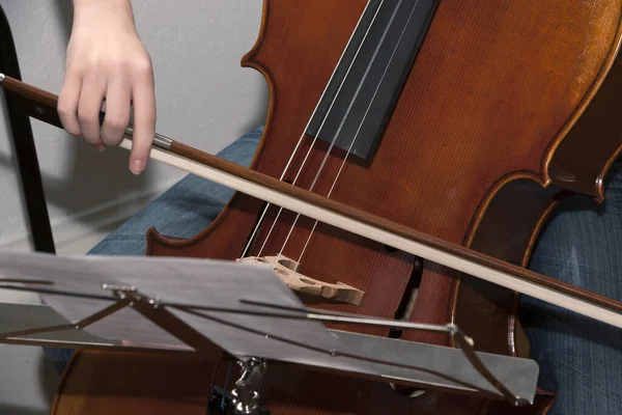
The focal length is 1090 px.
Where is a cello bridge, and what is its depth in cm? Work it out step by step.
Pixel: (306, 281)
Edge pixels: (238, 258), (360, 301)
Apparent span = √((360 − 238)² + (301 − 258)²) = 129 px
True span ≈ 9.0 cm
Distance = focal length × true span ÷ apparent span = 1090 × 9.0 ÷ 129 = 76.0 cm
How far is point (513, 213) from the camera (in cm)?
82.0
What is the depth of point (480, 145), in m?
0.80
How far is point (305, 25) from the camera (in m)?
0.84
